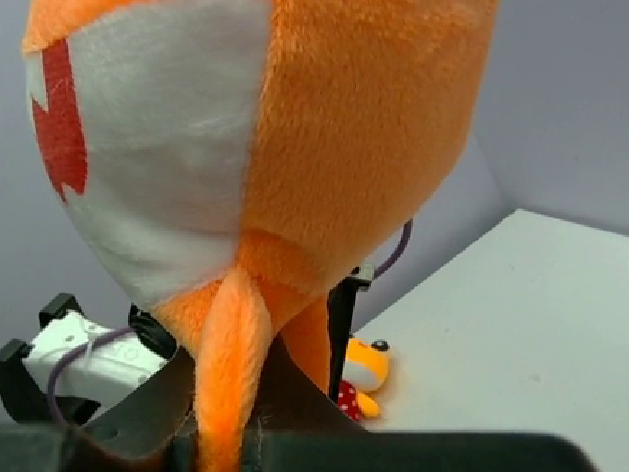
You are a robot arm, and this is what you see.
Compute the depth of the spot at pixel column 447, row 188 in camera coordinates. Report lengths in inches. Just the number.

42.9

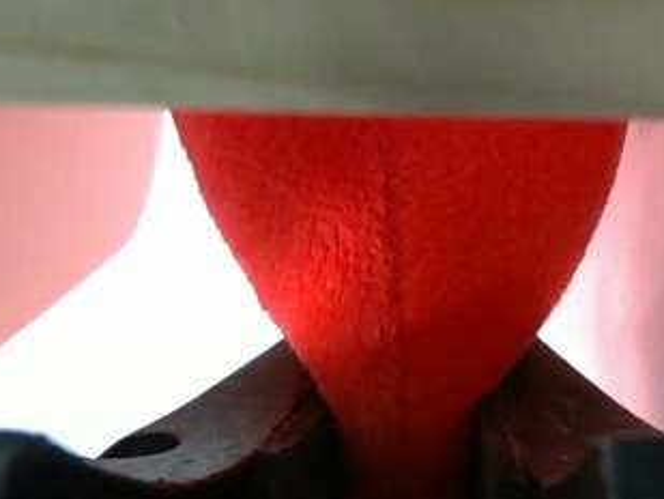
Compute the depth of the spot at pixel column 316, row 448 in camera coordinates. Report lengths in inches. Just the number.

3.5

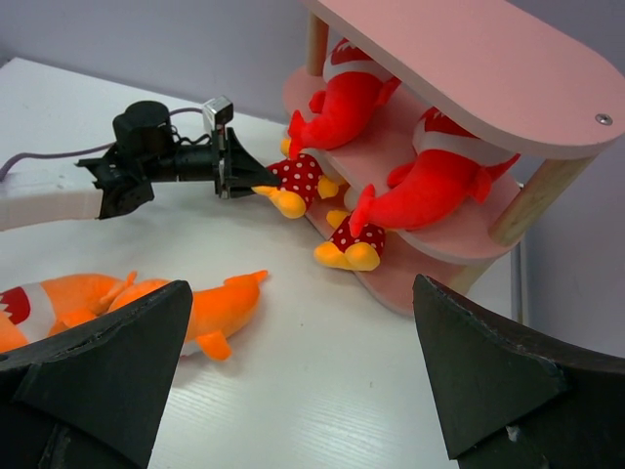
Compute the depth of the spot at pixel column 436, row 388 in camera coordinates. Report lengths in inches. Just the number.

4.8

